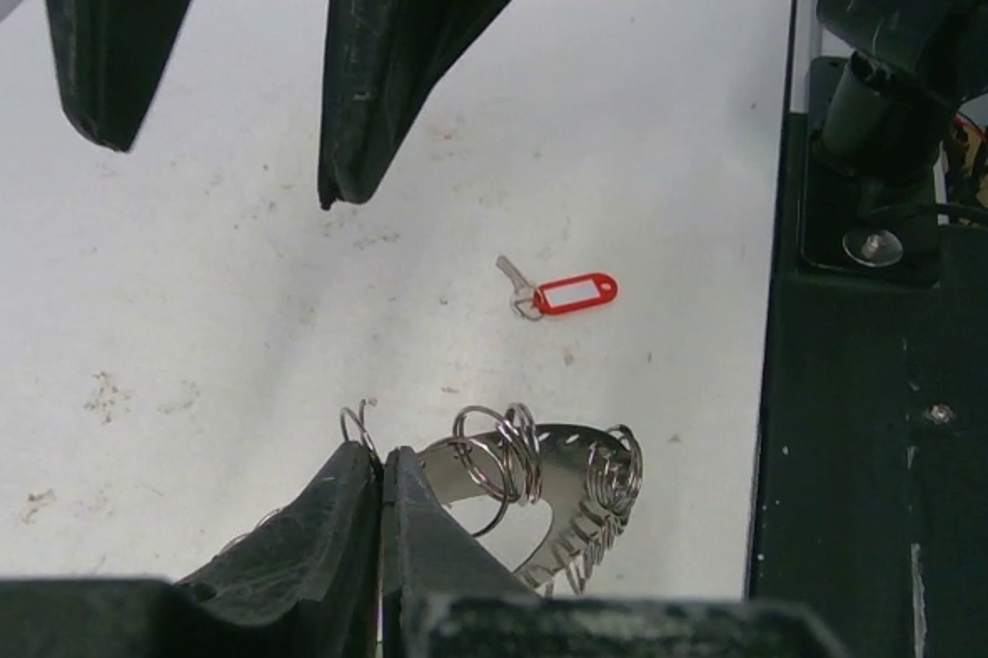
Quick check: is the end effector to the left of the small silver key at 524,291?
yes
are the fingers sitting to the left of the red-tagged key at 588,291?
yes
